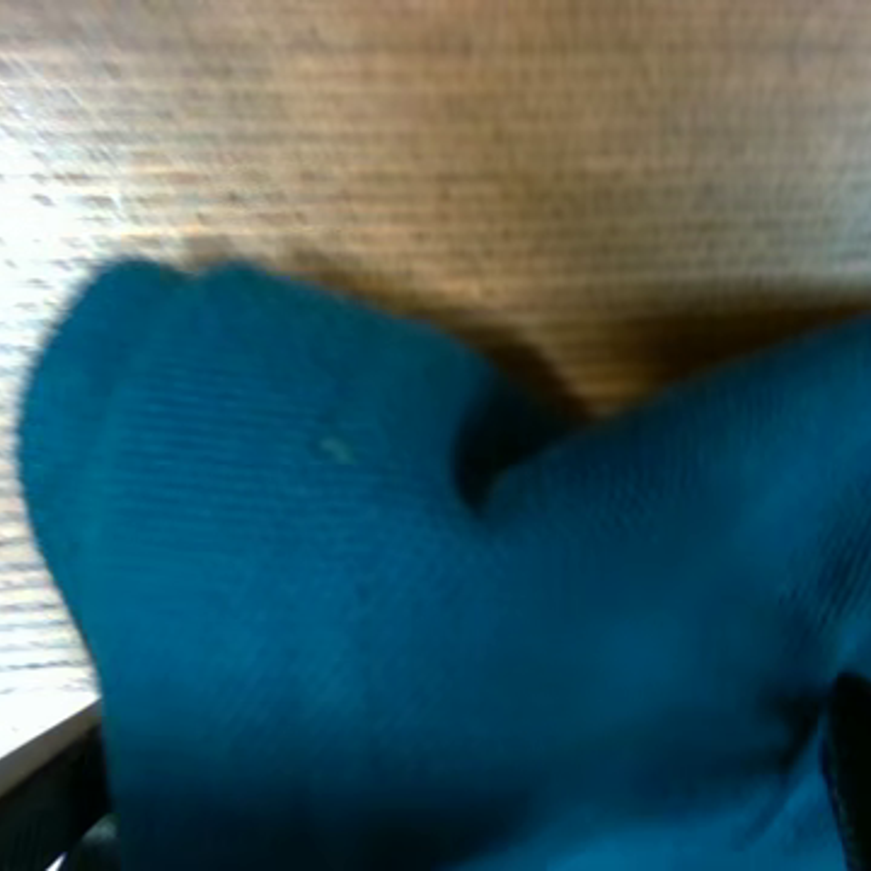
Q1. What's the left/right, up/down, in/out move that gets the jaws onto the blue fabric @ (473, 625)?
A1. Left by 0.1 in, up by 0.6 in and back by 0.0 in

